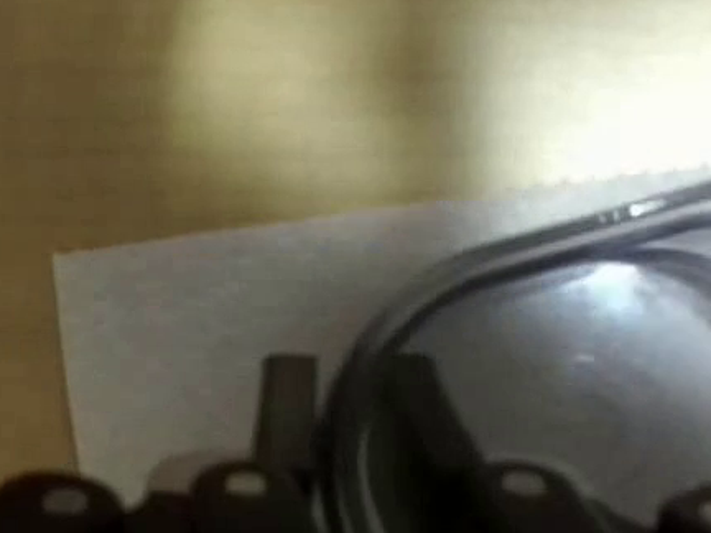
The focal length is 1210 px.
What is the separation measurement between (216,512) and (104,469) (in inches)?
3.09

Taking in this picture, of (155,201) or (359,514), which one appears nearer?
(359,514)

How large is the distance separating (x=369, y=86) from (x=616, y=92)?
38 millimetres

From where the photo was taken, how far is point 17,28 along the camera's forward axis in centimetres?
19.7

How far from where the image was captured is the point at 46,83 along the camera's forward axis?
0.646 feet

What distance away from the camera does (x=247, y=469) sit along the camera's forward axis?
131 mm

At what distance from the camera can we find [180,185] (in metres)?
0.197

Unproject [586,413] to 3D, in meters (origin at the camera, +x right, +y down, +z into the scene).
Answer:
(0.035, 0.023, 0.196)

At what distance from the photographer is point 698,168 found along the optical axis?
0.656 ft

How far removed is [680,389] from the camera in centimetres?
19.7

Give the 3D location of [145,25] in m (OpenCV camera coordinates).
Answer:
(-0.035, -0.040, 0.198)

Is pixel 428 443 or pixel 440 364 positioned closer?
pixel 428 443

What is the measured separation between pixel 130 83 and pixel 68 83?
1.1 centimetres

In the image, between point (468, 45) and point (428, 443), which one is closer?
point (428, 443)

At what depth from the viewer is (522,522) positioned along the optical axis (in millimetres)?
124

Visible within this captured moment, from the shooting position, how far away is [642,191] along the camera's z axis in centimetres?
19.9

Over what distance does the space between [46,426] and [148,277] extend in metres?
0.030

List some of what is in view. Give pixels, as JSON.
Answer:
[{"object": "clear bowl", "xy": [614, 385]}]
